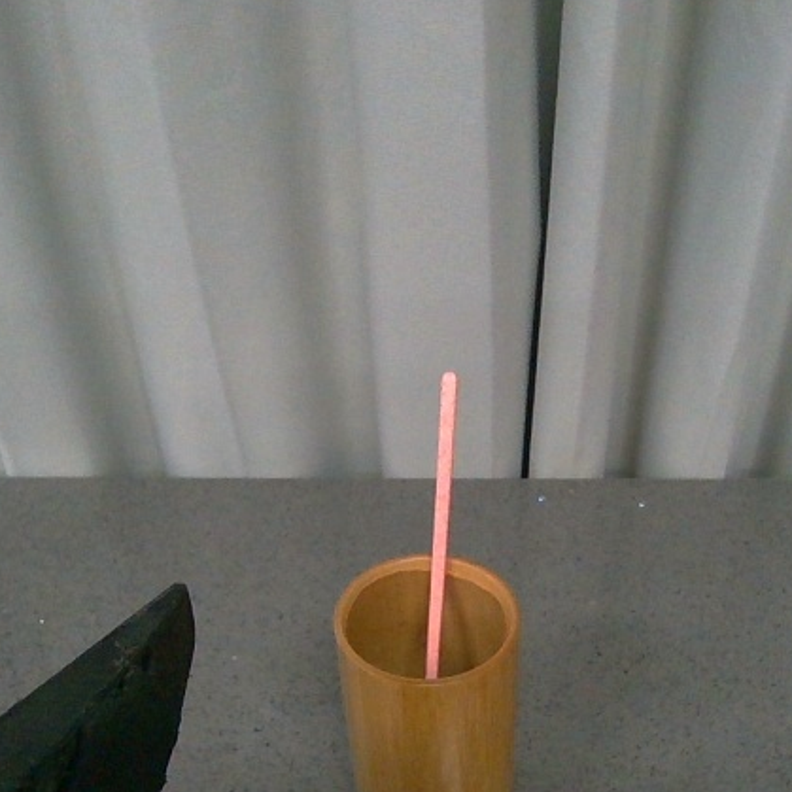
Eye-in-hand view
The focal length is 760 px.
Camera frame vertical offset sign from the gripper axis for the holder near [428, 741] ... down
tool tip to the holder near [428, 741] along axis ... 13 cm
